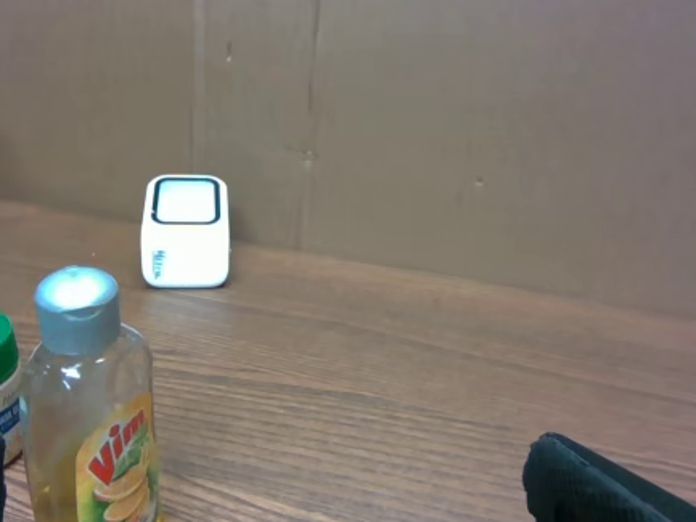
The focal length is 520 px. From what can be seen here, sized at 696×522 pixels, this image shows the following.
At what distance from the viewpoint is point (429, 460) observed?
1.172 feet

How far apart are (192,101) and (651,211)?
0.516 meters

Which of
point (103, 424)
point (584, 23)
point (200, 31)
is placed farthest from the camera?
point (200, 31)

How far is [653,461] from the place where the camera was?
388 mm

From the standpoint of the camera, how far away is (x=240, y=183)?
0.642m

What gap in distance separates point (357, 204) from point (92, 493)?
462mm

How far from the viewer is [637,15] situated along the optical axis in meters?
0.512

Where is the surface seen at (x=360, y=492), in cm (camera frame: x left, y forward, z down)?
(-0.7, 32.4, 14.3)

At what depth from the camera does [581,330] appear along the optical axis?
554 millimetres

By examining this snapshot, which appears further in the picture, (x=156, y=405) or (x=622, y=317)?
(x=622, y=317)

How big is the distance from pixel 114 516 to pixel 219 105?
49.3 cm

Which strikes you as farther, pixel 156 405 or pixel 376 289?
pixel 376 289

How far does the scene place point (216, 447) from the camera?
1.109 ft

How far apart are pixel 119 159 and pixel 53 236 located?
133 millimetres

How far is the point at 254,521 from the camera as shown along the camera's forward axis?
29.2 centimetres

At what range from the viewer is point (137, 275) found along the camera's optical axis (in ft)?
1.783

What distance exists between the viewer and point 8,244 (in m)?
0.577

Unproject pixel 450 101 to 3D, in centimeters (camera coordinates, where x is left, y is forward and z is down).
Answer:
(-10.5, 56.5, -16.6)

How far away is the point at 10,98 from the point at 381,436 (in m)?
0.659

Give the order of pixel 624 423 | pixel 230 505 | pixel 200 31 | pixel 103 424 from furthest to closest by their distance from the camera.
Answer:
1. pixel 200 31
2. pixel 624 423
3. pixel 230 505
4. pixel 103 424

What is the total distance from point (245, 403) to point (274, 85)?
1.216 feet

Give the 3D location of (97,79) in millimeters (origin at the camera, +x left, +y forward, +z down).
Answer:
(317, 624, -231)

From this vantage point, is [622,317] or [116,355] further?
[622,317]
